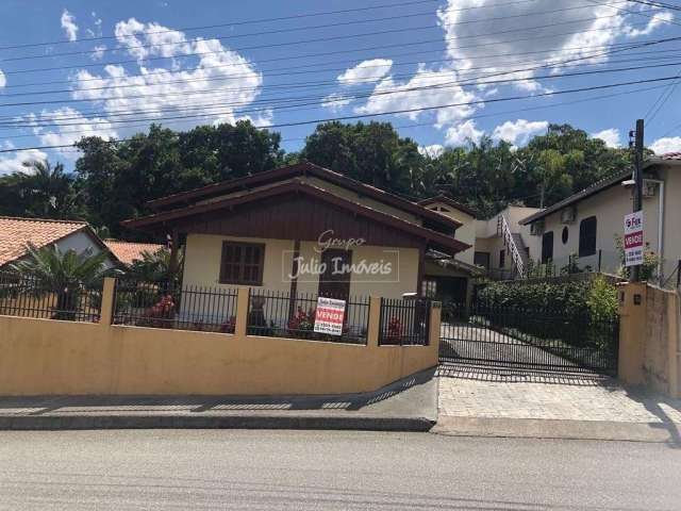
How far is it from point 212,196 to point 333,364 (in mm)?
8361

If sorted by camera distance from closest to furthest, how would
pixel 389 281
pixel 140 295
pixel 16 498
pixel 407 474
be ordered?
pixel 16 498 < pixel 407 474 < pixel 140 295 < pixel 389 281

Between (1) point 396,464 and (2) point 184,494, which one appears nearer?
(2) point 184,494

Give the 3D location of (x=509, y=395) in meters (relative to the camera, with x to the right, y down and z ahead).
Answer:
(2.89, 2.40, 9.07)

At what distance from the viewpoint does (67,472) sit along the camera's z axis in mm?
5430

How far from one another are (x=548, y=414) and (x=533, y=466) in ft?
8.10

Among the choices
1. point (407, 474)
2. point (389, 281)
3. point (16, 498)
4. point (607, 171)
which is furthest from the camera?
point (607, 171)

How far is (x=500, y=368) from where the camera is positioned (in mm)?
10578

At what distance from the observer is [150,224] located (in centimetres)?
1345

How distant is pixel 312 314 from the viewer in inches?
405

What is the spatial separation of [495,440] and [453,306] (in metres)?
4.10

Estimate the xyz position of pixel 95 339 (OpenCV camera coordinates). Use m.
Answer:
(-4.27, 1.45, 9.21)

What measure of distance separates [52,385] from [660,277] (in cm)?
1412

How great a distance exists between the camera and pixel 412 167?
1779 inches

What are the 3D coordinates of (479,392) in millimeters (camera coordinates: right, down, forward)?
(2414, 2377, 9195)

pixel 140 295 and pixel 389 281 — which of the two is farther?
pixel 389 281

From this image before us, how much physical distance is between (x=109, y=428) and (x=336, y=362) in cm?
366

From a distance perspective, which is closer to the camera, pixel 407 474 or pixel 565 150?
pixel 407 474

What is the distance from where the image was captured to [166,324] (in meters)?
9.53

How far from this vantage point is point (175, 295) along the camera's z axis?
10461 mm

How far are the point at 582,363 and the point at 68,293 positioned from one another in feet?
33.5

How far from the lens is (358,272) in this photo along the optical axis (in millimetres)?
14008

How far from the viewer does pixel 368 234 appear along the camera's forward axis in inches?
523
